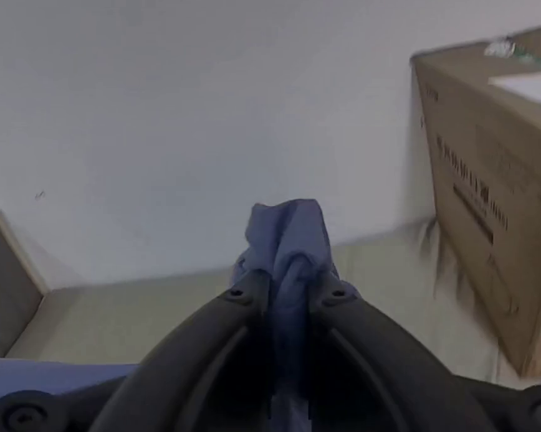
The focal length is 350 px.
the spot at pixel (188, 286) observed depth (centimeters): 114.1
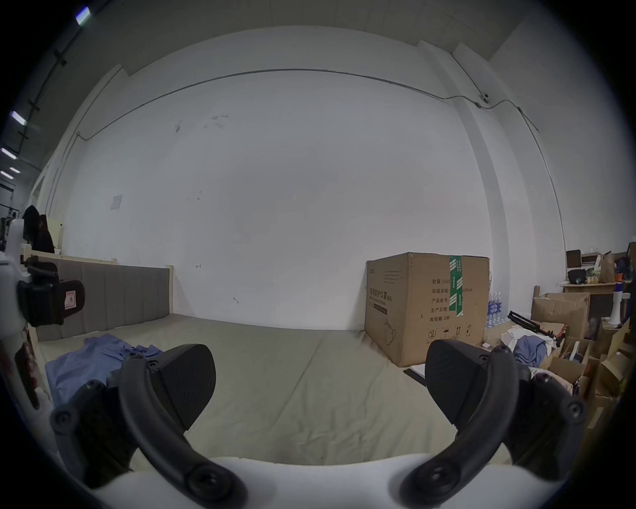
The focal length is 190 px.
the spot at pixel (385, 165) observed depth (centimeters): 144.5
